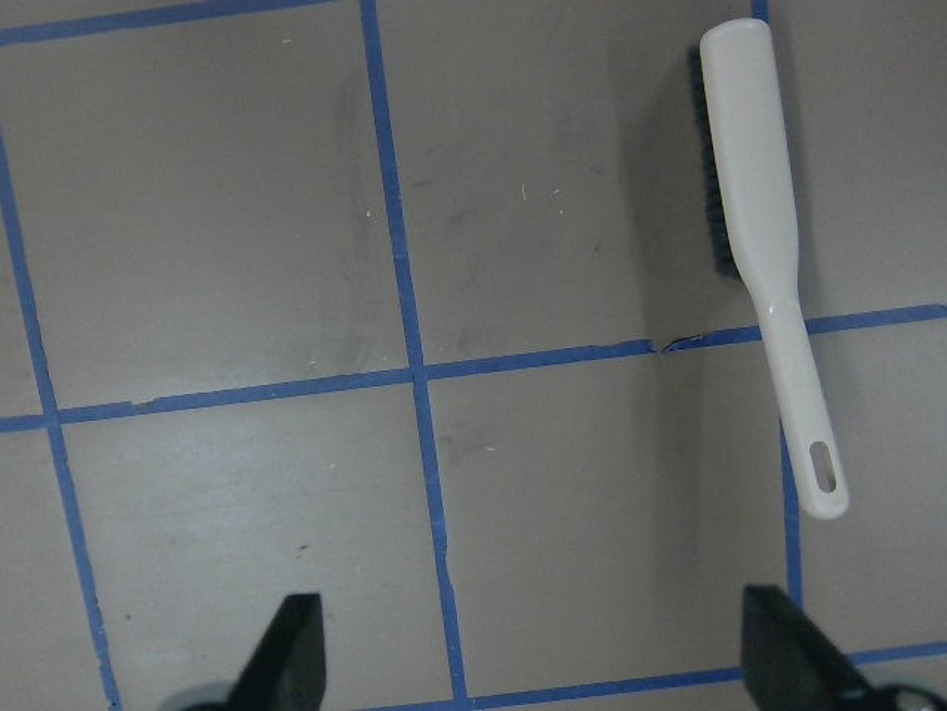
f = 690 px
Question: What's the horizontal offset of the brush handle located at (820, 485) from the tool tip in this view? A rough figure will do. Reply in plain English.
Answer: 18 centimetres right, more or less.

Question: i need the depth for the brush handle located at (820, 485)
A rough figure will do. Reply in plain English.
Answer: The camera is 38 centimetres from the brush handle located at (820, 485).

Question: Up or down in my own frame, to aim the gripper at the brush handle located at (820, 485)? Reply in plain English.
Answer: In the end effector's frame, pointing straight at the brush handle located at (820, 485) requires the gripper to move down.

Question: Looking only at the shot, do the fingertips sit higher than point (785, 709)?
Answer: Yes.

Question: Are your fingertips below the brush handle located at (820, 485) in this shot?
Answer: Yes.

